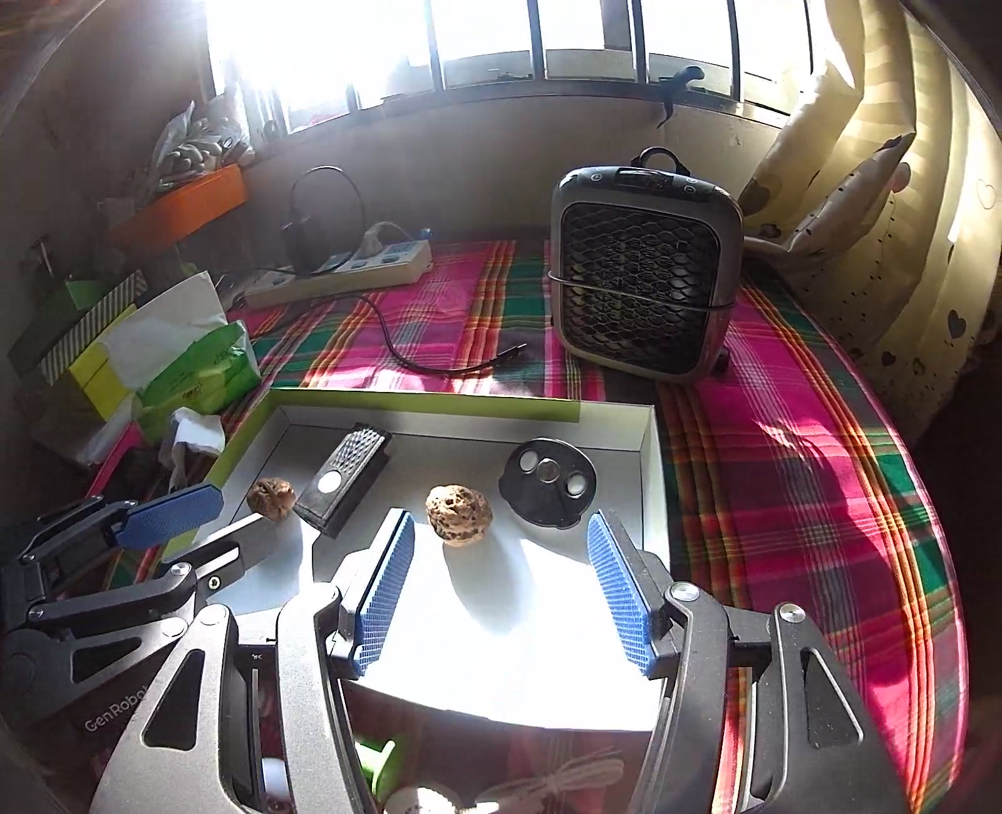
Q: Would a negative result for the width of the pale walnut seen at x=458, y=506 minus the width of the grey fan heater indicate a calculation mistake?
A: no
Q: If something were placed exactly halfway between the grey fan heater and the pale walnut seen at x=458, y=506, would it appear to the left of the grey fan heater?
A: yes
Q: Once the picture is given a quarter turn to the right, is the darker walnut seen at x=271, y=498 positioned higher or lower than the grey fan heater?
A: higher
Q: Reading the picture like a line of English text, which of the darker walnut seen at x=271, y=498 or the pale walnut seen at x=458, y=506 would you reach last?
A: the pale walnut
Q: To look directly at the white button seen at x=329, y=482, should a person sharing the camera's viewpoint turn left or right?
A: left
